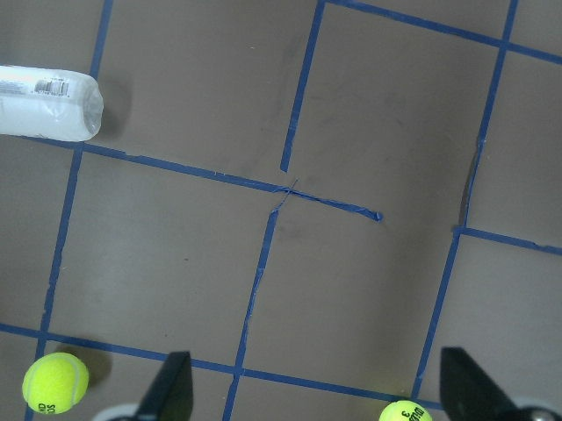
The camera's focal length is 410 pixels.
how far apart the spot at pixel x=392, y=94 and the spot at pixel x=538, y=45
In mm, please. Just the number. 198
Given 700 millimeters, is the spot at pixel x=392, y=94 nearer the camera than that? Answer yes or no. yes
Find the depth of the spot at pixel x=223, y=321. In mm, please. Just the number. 518
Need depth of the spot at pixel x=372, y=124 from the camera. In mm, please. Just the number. 506
